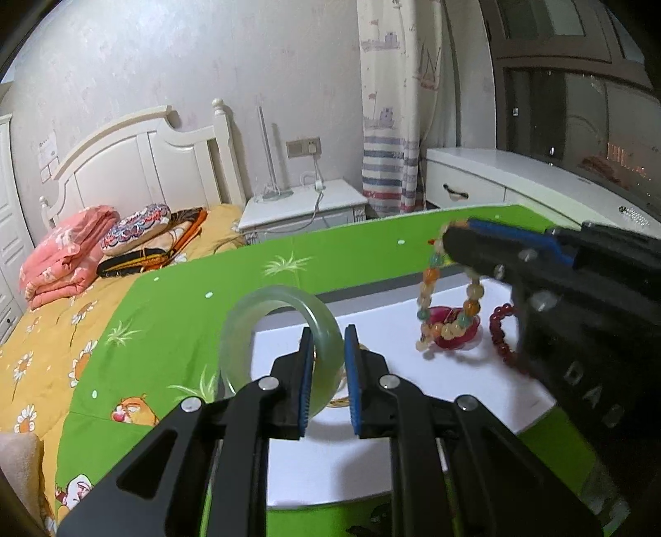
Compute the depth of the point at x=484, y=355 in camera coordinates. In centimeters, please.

17.5 centimeters.

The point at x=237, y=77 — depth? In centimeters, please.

91.7 centimeters.

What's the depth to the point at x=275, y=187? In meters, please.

1.206 meters.

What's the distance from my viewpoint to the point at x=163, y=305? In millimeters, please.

295 millimeters.

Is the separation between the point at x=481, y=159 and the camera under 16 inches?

No.

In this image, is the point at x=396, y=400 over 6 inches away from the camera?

No.

